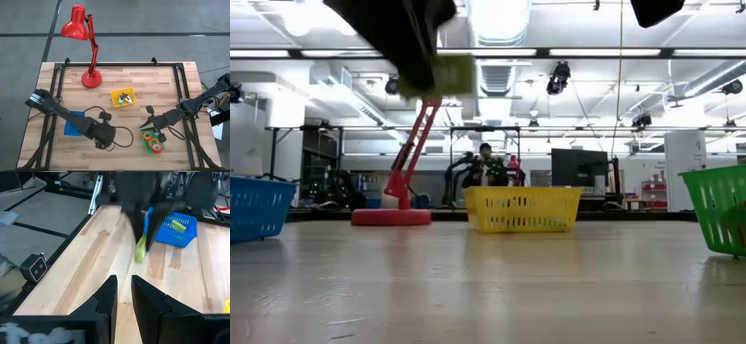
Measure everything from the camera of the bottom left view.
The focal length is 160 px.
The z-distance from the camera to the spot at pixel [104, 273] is 388 mm.
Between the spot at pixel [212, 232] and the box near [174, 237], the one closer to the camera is the box near [174, 237].
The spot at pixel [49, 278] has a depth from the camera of 362 mm.
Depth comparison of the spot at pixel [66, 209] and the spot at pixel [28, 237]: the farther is the spot at pixel [66, 209].
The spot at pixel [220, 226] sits 580 mm from the camera.
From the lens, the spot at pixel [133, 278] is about 103 mm away.
